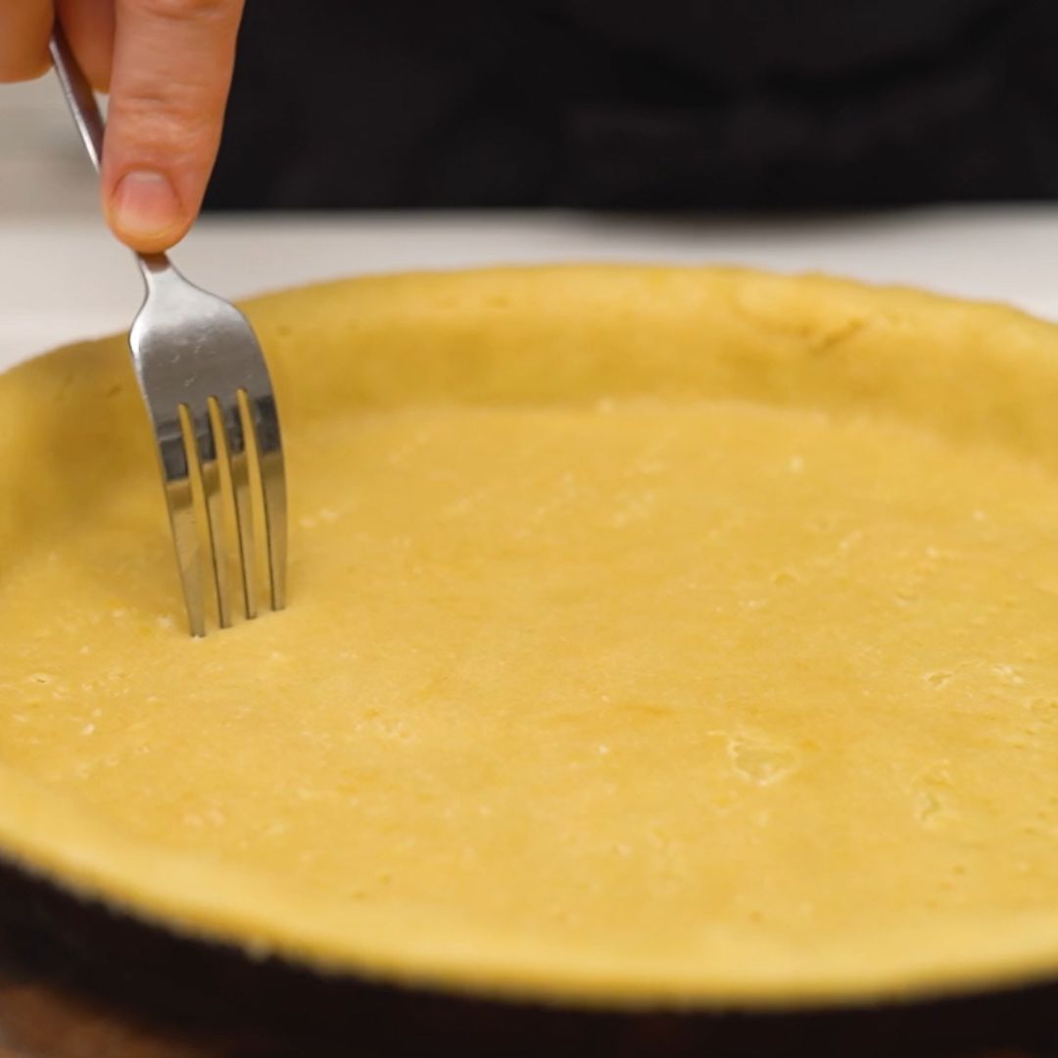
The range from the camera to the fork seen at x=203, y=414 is 41.5 cm.
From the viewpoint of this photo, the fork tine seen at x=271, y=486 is 42.4 cm away.
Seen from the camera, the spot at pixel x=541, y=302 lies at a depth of 50.8 cm.
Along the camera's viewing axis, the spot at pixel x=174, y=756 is 38.9 cm out.
